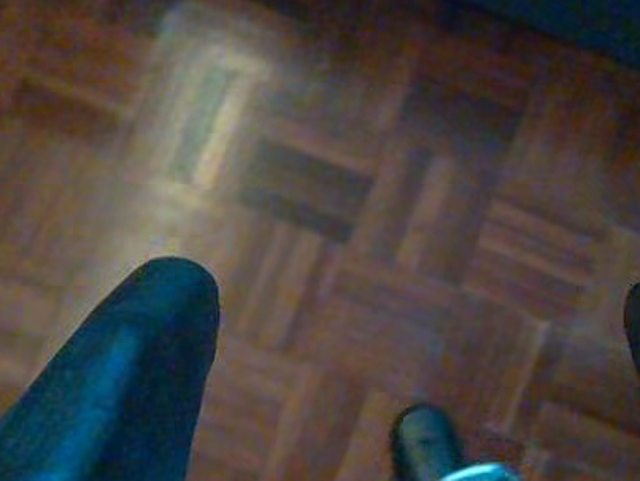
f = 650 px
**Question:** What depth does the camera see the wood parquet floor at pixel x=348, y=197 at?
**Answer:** approx. 0.671 m

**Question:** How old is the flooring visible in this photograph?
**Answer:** Its age cannot be determined.

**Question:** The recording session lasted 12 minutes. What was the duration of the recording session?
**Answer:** The recording session lasted 12 minutes.

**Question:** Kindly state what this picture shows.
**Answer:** The picture shows a blurry, downward view of a wooden parquet floor with dark, rounded shapes along the lower edges of the frame.

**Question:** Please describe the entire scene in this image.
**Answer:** The blurry, dimly lit view looks down on a reddish-brown parquet floor with a patch of light reflecting at the upper left. A dark, teal-tinted finger-like shape extends from the lower left, and a dark rounded shape with a bright bluish-white area beside it appears at the bottom edge. A dark blue area occupies the top right corner.

